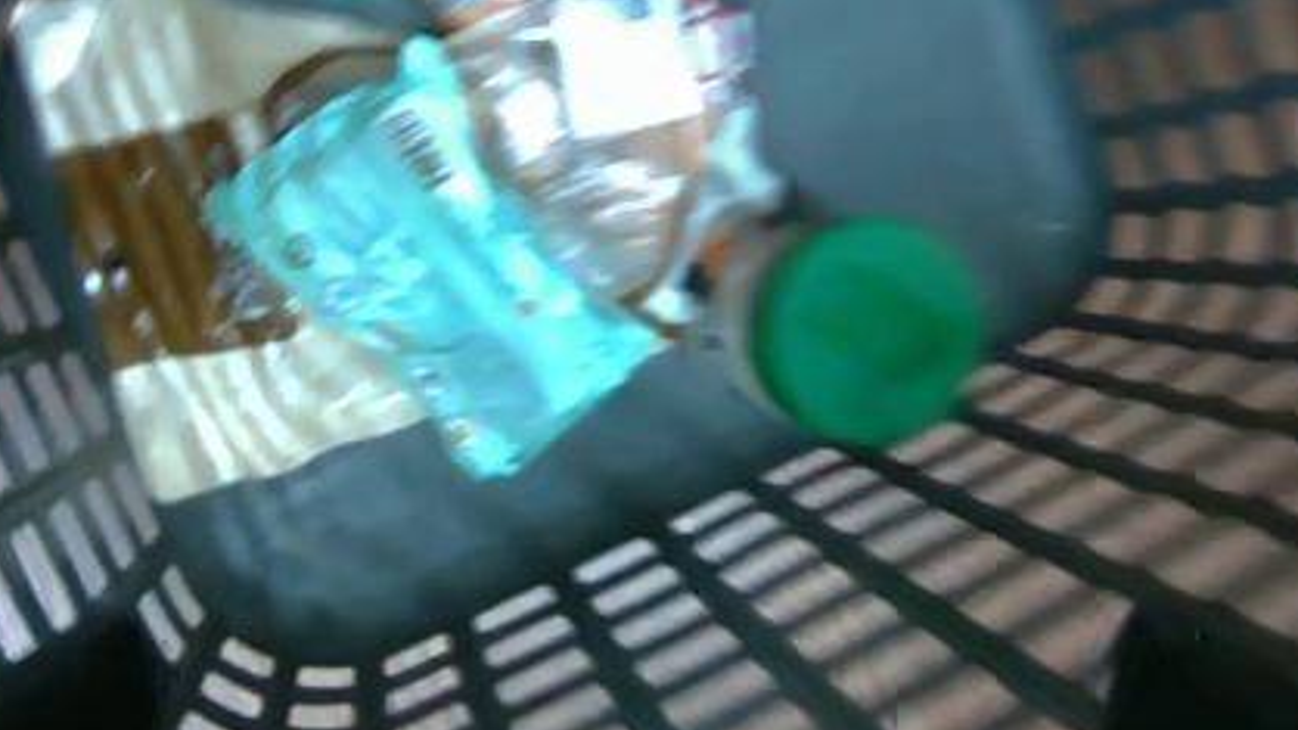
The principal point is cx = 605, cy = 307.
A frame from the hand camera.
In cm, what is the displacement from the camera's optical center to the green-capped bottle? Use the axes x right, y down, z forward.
(7.4, 0.6, 28.7)
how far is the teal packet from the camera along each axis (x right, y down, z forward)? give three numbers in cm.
(-5.1, -0.9, 30.5)
